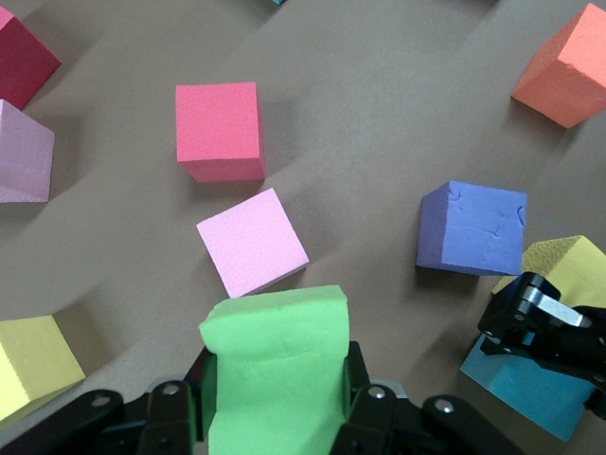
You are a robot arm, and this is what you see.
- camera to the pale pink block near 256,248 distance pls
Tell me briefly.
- The pale pink block near 256,248 has a depth from the camera of 256 mm.
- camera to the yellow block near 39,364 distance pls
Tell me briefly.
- The yellow block near 39,364 has a depth from the camera of 261 mm.
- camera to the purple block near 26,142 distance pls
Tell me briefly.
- The purple block near 26,142 has a depth from the camera of 290 mm.
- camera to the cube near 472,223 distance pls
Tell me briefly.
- The cube near 472,223 has a depth from the camera of 265 mm.
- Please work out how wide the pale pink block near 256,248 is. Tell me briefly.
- The physical width of the pale pink block near 256,248 comes out to 58 mm.
